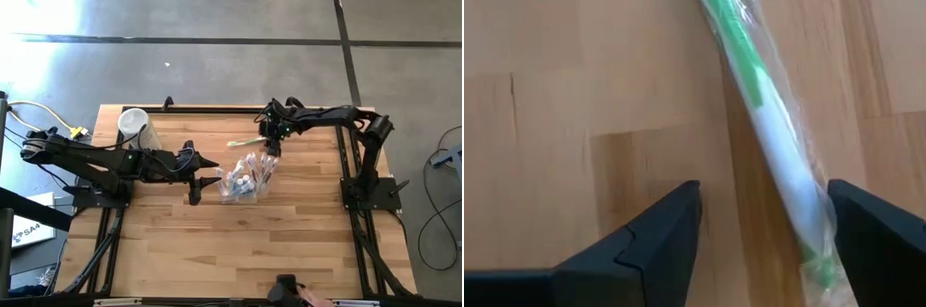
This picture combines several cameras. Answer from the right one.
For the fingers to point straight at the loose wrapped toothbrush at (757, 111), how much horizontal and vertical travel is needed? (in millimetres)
5 millimeters to the left, then 29 millimeters up

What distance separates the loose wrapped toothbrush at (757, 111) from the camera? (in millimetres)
91 millimeters

